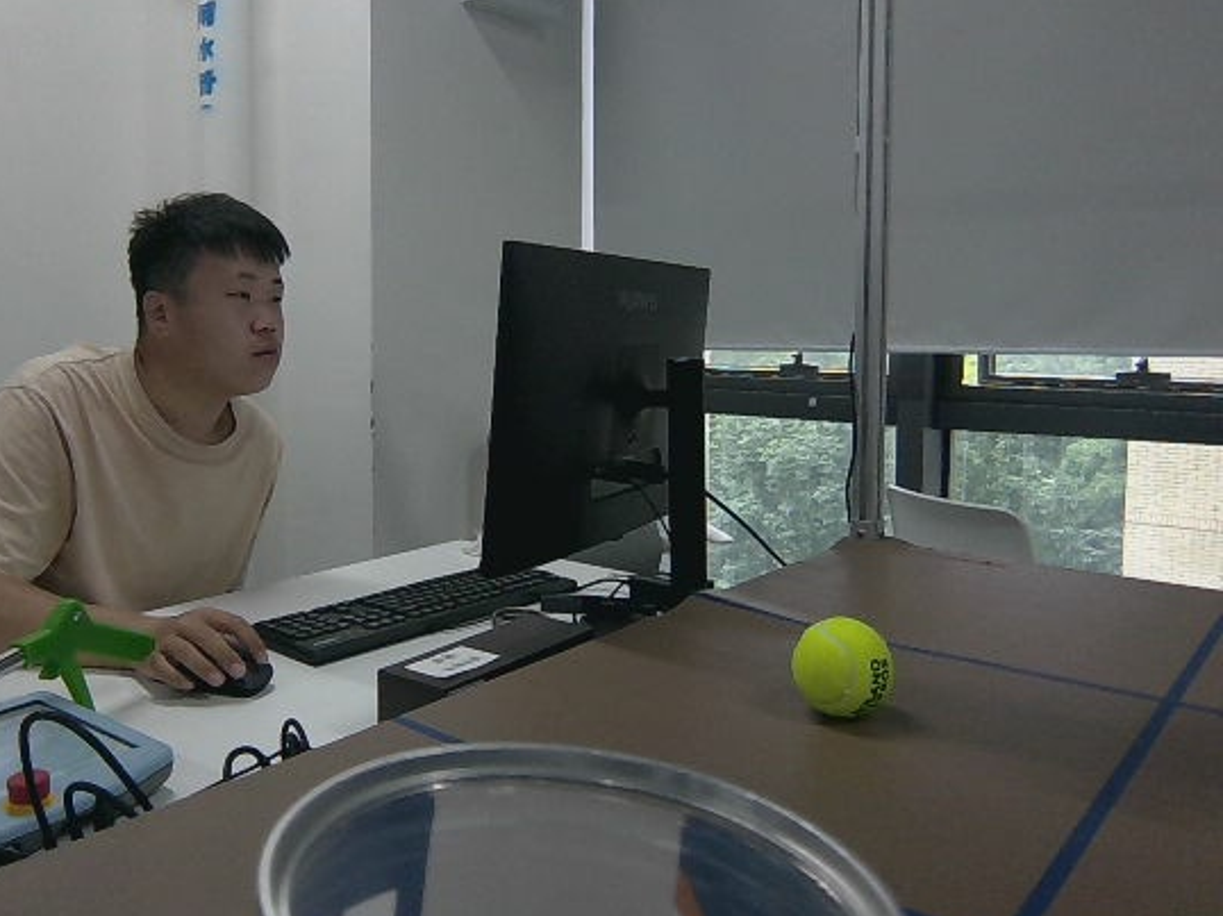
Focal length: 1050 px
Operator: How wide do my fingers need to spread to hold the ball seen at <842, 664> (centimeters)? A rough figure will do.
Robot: 7cm, roughly.
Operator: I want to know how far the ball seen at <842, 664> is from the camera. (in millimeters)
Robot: Depth: 717mm.
